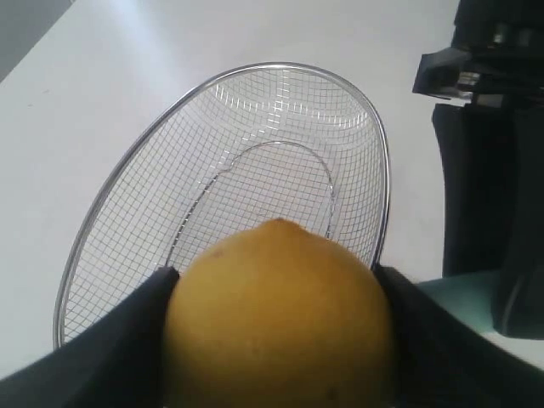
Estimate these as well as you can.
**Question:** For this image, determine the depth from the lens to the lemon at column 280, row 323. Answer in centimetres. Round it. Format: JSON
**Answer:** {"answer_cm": 8}

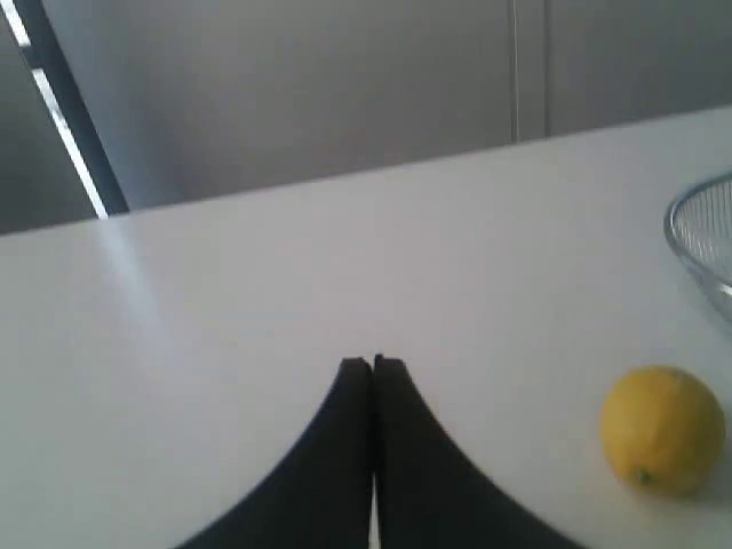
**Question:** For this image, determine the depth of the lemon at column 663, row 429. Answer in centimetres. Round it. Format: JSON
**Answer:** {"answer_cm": 26}

